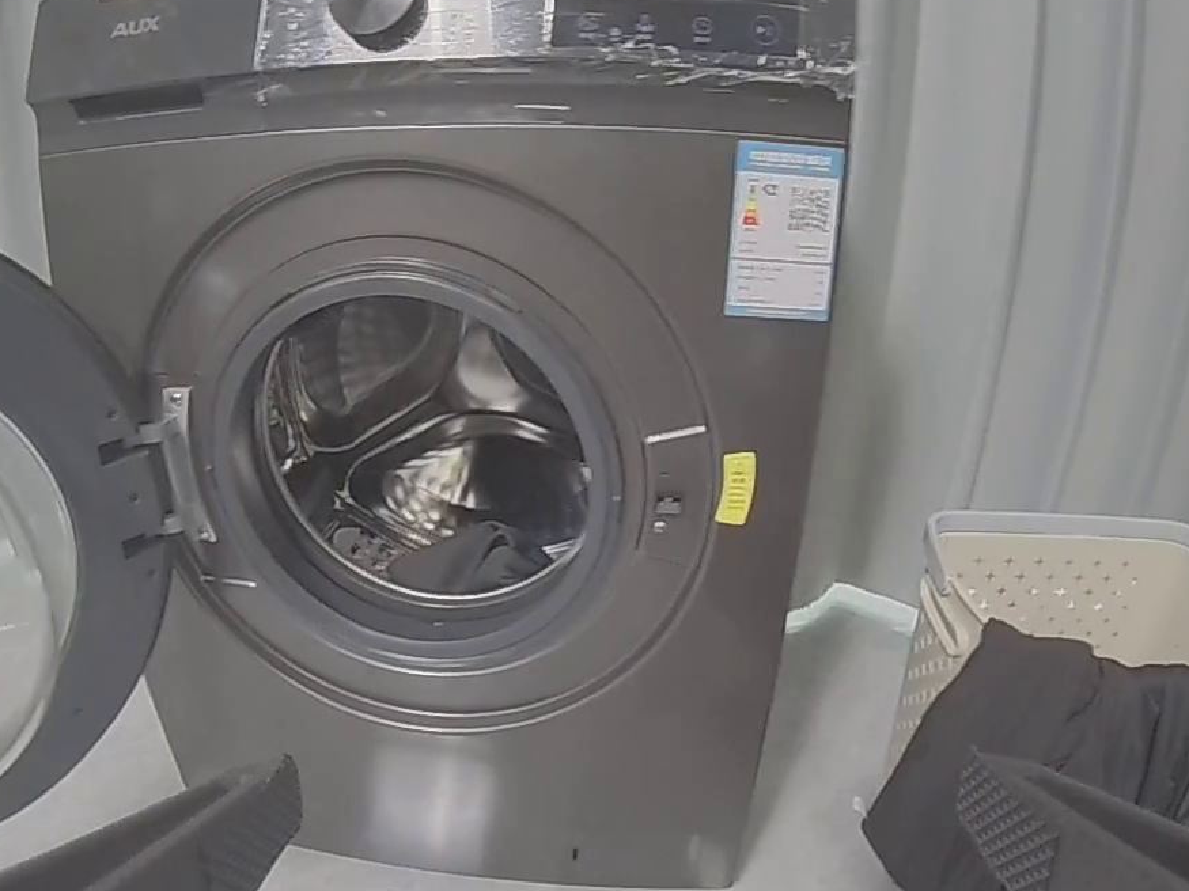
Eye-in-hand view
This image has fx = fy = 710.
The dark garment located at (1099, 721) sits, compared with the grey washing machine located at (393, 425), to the right in the photo.
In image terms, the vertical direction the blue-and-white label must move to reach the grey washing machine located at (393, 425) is down.
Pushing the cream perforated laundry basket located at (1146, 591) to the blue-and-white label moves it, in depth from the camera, closer
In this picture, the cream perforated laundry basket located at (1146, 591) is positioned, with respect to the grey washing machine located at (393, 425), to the right.
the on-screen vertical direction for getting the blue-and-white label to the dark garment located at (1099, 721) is down
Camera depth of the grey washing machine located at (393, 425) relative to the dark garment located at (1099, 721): farther.
